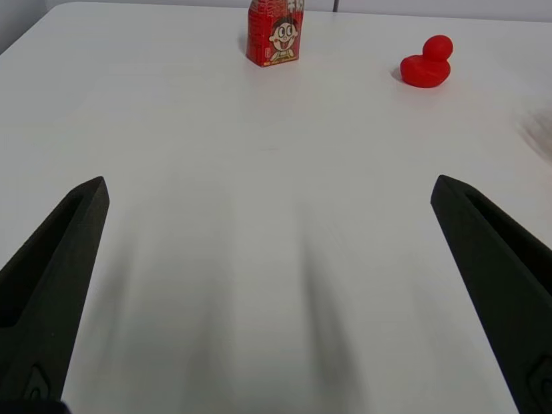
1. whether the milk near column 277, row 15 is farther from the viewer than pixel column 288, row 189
Yep.
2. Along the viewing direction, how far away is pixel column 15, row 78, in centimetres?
38.5
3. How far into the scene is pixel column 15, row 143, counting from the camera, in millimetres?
308
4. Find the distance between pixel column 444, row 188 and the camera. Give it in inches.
4.8
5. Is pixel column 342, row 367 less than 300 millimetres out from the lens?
Yep.
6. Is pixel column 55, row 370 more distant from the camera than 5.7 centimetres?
Yep.
